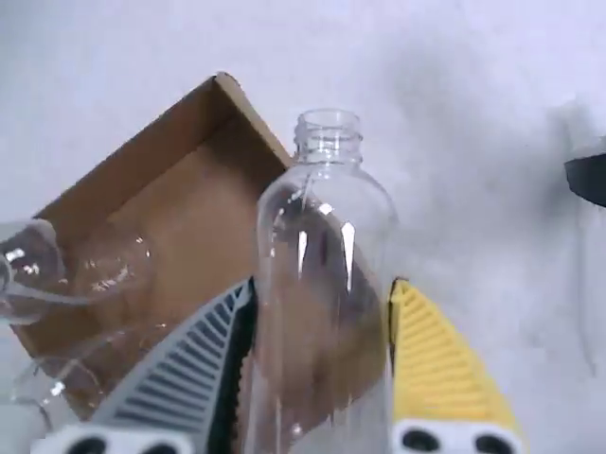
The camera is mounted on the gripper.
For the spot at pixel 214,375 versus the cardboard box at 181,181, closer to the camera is the spot at pixel 214,375.
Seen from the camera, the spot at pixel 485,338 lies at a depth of 23.9 centimeters.
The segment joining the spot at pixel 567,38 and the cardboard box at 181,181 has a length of 24.2 centimeters.
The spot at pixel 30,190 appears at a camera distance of 26.9 centimeters.
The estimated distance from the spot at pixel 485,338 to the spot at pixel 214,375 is 19.3 centimeters.
